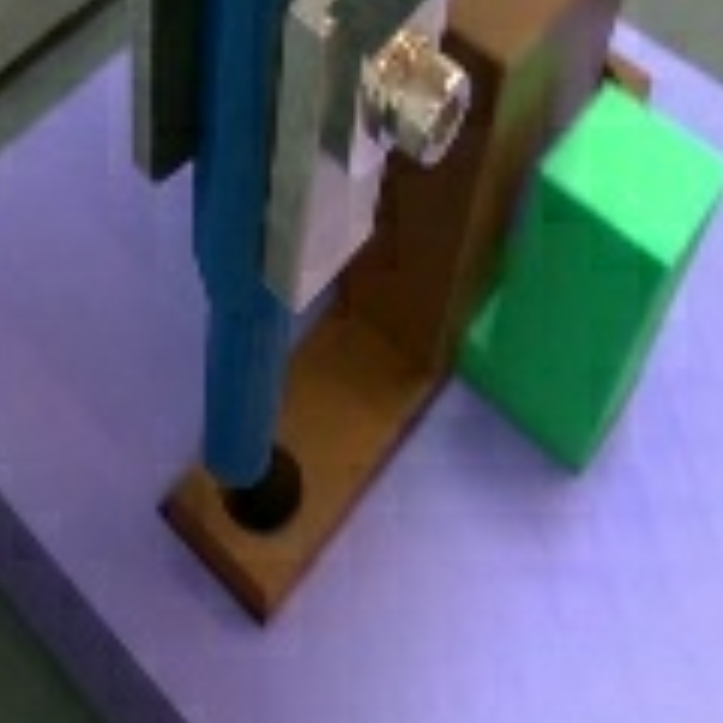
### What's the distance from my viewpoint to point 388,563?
22.0 cm

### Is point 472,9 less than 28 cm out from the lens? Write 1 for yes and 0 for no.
1

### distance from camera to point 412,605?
21.5 cm

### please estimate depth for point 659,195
20.8 cm

